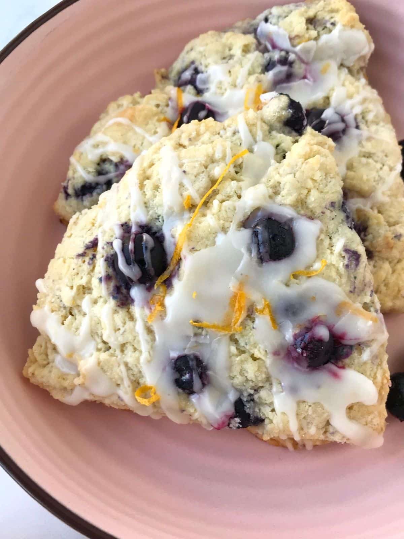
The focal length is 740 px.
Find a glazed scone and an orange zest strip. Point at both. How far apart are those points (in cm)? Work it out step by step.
Glazed scone: at (220, 290), depth ≈ 19.7 cm
Orange zest strip: at (191, 221), depth ≈ 20.1 cm
Gap in the image plane ≈ 2.0 cm
Depth gap = 20.1 − 19.7 = 0.4 cm
Straight-line distance = √(gap in the image plane² + depth gap²) = √(2.0² + 0.4²) = 2.0 cm
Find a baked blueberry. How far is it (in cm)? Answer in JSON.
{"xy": [317, 347], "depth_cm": 19.5}
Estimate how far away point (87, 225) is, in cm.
21.9
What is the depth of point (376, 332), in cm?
20.0
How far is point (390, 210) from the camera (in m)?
0.23
